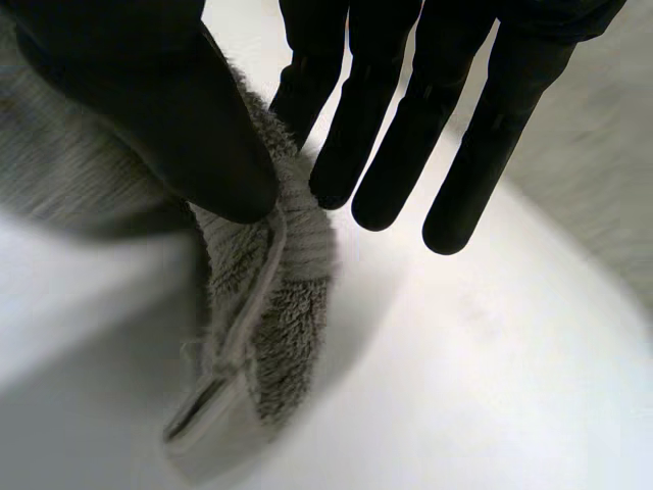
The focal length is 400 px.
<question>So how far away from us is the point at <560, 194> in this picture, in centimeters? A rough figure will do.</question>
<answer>57 centimeters.</answer>
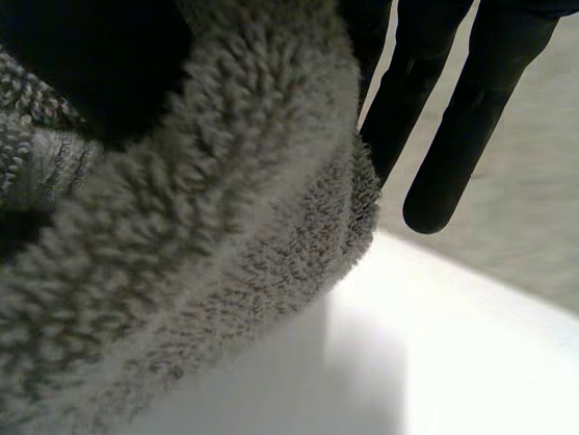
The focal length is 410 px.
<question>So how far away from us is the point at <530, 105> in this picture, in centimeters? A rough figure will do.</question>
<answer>46 centimeters.</answer>
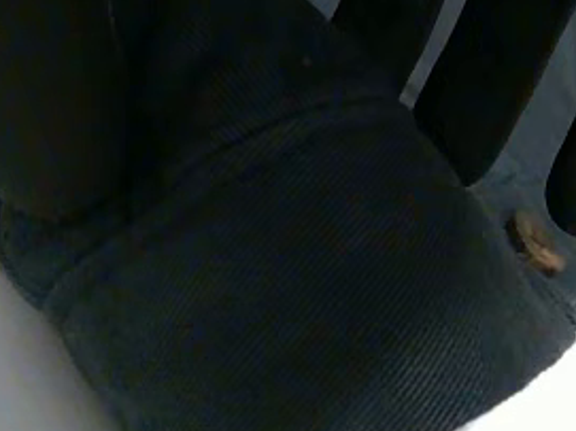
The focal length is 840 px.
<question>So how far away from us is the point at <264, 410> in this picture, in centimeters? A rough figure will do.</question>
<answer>11 centimeters.</answer>
